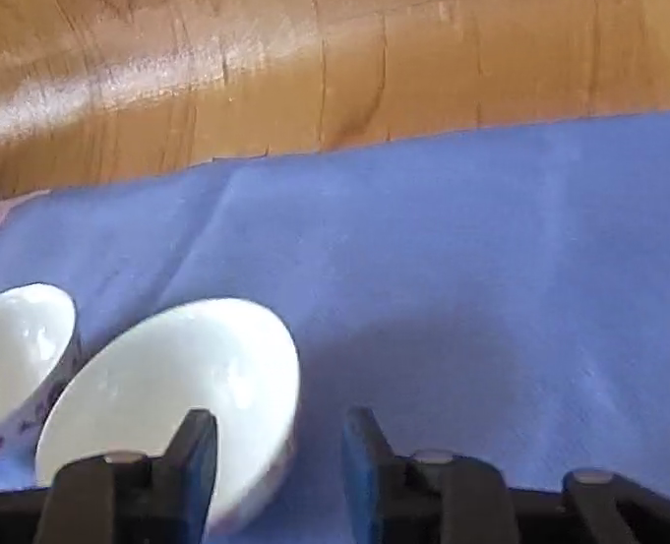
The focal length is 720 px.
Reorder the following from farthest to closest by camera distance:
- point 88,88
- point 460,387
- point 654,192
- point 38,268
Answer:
point 88,88, point 38,268, point 654,192, point 460,387

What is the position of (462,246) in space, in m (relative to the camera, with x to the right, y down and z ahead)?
(0.050, -0.010, 0.285)

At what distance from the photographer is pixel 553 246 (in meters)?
0.267

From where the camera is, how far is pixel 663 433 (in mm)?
192

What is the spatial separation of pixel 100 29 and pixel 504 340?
352 mm

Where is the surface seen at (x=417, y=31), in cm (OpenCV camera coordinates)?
(4.6, -12.9, 37.9)

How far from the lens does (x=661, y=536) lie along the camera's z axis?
0.077 meters

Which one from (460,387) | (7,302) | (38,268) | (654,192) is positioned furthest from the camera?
(38,268)

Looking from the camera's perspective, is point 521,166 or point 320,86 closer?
point 521,166

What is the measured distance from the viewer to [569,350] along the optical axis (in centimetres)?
22.8

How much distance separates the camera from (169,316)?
24.7 centimetres

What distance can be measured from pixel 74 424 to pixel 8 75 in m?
0.370

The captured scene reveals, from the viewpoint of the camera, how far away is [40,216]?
443 mm

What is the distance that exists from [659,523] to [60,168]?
0.478 m

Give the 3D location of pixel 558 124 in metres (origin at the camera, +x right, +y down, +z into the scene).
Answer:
(0.106, -0.069, 0.331)

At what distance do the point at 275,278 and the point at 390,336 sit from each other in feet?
0.233

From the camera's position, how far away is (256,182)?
0.383m

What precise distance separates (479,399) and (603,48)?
21.0 cm

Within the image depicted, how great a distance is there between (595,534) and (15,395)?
0.911 feet

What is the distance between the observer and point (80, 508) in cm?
7.9

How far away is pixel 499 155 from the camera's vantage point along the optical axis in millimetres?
326

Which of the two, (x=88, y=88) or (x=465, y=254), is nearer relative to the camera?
(x=465, y=254)

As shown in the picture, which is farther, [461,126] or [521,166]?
[461,126]
